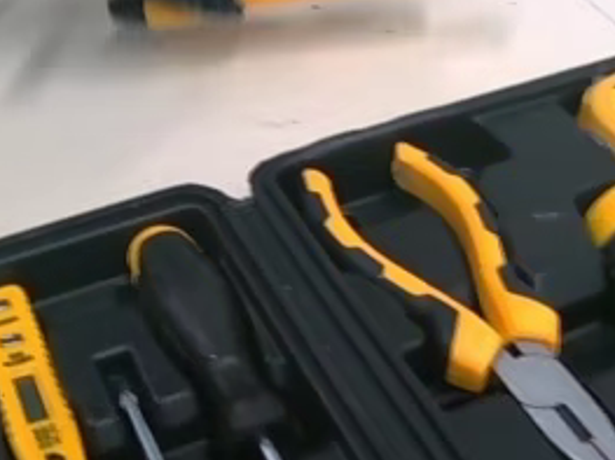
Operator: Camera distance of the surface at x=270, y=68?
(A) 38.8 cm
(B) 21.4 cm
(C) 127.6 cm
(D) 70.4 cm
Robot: A
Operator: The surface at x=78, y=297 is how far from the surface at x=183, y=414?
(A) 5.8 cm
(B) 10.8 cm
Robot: A
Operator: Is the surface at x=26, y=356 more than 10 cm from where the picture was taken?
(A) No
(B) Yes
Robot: B
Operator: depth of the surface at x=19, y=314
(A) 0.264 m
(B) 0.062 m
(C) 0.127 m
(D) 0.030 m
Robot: A
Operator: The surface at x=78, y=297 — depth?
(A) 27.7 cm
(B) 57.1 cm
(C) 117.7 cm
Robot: A
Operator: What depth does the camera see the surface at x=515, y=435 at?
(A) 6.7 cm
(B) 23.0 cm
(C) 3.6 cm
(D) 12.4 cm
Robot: B
